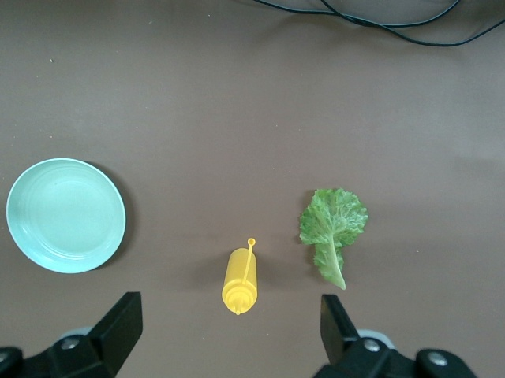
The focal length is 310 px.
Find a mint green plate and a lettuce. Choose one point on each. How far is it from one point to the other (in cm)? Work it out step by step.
Mint green plate: pixel (65, 208), depth: about 52.8 cm
Lettuce: pixel (334, 220), depth: about 52.7 cm
Offset in the image plane: about 46.7 cm
Depth offset = 52.8 - 52.7 = 0.1 cm
Straight-line distance = sqrt(offset in the image plane^2 + depth offset^2) = sqrt(46.7^2 + 0.1^2) = 46.7 cm
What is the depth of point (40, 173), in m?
0.511
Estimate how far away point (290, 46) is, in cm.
50.6
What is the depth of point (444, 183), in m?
0.539
